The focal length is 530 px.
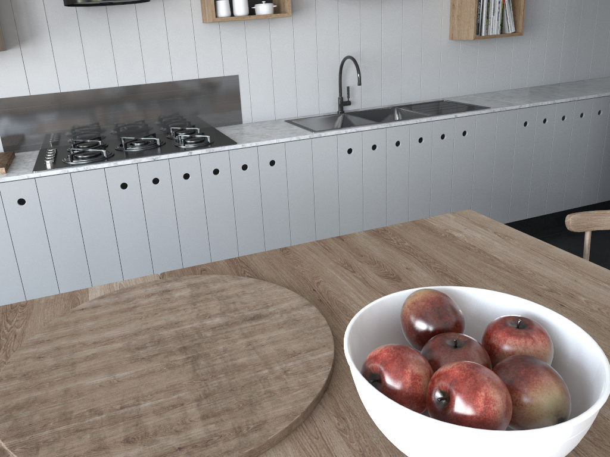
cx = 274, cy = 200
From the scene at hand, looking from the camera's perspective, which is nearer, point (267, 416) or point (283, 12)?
point (267, 416)

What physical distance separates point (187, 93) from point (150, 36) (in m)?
0.37

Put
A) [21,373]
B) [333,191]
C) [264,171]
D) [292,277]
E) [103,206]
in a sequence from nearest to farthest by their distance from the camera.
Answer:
[21,373], [292,277], [103,206], [264,171], [333,191]

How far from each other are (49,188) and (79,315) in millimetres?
1508

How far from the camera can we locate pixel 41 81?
2.82 m

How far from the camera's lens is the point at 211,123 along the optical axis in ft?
10.5

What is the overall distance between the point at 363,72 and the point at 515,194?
1273 millimetres

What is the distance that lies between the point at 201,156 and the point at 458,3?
2.05m

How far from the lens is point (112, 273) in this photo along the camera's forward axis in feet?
8.70

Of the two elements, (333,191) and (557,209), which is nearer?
(333,191)

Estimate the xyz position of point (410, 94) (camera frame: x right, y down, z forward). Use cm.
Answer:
(93, -72, 360)

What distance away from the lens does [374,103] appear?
353 cm

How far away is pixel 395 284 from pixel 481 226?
43 cm

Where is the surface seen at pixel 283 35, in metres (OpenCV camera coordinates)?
(0.05, -1.00, 3.19)

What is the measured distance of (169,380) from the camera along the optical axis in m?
0.87

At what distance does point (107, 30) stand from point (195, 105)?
2.05 feet

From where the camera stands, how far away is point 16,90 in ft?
9.14

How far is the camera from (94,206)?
8.30 feet

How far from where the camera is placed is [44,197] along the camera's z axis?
2442 millimetres

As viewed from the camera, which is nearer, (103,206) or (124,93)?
(103,206)

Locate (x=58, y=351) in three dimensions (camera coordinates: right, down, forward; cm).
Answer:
(-40, 28, 98)

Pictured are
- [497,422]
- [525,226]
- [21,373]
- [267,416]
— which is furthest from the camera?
[525,226]

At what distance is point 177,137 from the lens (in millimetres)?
2914
